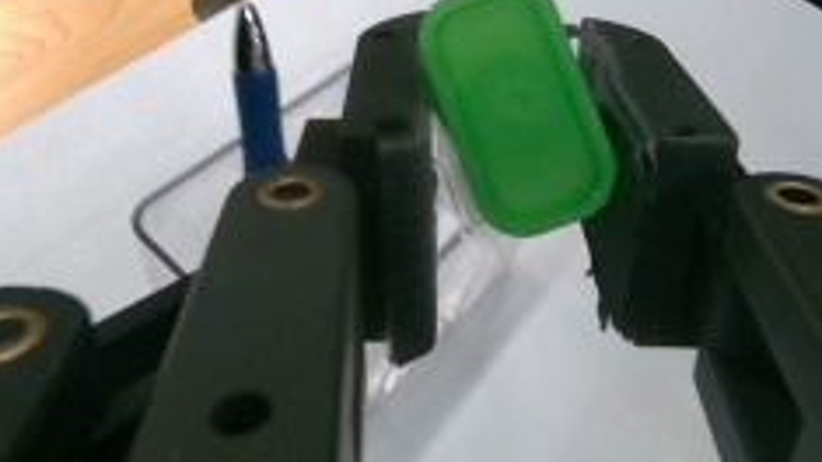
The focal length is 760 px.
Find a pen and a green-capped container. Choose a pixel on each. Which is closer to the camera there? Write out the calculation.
Pen: pixel (257, 96), depth ~ 18.7 cm
Green-capped container: pixel (515, 110), depth ~ 9.4 cm
Compare the depths: 9.4 < 18.7
Closer: green-capped container
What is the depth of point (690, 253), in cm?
9.2
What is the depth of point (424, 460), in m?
0.26
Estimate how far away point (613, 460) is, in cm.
27.0
